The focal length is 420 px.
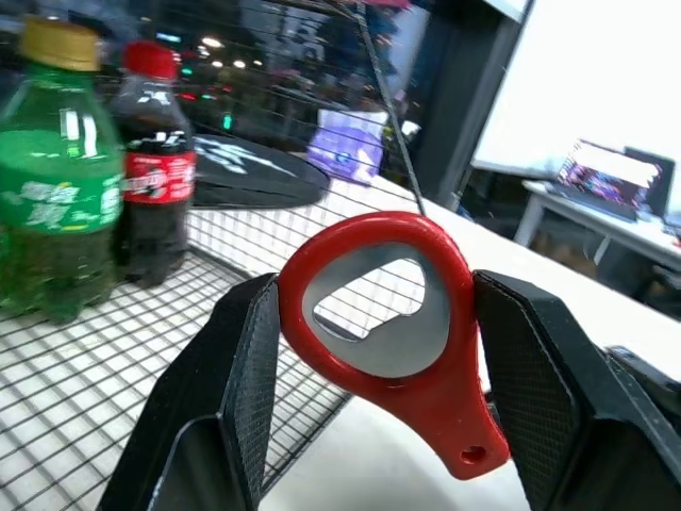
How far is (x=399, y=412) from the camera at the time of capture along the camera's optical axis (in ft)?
0.359

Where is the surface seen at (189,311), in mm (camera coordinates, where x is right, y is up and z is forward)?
(-106, -39, 290)

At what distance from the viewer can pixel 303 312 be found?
10.1cm

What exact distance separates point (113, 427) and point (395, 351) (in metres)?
0.161

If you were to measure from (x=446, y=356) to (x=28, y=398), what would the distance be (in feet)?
0.667

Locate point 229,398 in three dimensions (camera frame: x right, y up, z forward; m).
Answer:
(-0.016, -0.021, 0.061)

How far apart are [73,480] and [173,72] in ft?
0.738

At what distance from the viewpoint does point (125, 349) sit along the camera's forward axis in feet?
0.795

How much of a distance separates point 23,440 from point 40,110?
15.0 centimetres

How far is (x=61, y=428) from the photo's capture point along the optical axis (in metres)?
0.186

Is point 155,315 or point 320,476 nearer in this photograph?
point 320,476

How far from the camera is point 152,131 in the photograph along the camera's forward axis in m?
0.252

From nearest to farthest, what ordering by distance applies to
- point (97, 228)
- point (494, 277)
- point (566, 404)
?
1. point (566, 404)
2. point (494, 277)
3. point (97, 228)

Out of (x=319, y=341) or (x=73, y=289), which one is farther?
(x=73, y=289)

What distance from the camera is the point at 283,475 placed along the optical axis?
0.193 meters

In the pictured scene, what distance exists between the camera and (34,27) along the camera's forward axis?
7.09 inches

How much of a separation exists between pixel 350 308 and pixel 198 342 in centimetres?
27.3

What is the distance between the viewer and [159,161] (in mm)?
256

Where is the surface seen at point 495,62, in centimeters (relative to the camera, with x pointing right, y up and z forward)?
(47.9, 60.4, 129.2)

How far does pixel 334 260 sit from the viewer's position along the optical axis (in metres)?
0.099

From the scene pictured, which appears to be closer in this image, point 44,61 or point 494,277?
point 494,277

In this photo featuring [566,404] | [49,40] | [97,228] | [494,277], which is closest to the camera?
[566,404]

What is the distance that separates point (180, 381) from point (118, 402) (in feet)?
0.582
